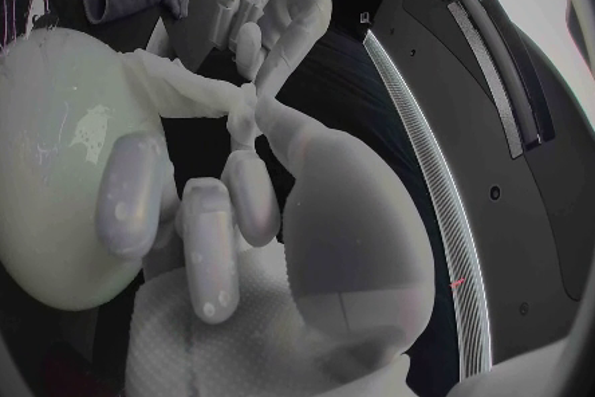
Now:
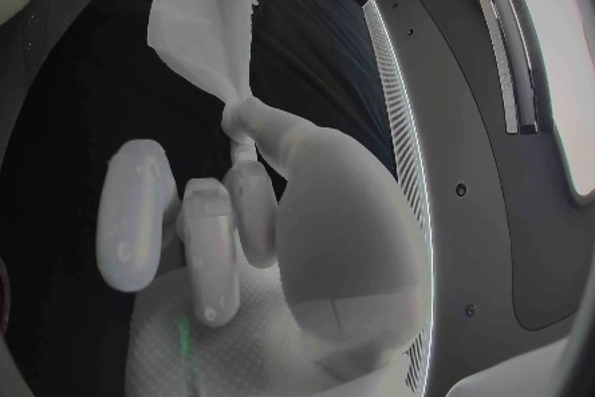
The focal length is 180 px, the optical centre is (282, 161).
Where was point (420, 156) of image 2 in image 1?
[449, 172]
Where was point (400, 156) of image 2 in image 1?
[430, 179]
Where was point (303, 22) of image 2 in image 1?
[314, 90]
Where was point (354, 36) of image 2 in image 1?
[362, 79]
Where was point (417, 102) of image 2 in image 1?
[435, 120]
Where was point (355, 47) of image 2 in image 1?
[366, 90]
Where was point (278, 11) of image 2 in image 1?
[290, 90]
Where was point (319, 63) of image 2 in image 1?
[337, 125]
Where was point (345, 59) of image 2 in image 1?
[359, 108]
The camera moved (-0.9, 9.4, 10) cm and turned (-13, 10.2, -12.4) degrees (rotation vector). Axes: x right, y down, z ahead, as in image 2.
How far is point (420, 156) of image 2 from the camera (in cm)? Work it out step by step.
Same point in image 1: (449, 172)
Lens distortion: too large to triangulate
Depth ~ 115.7 cm
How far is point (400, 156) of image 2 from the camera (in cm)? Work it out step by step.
Same point in image 1: (430, 179)
Lens distortion: too large to triangulate
Depth ~ 129.7 cm
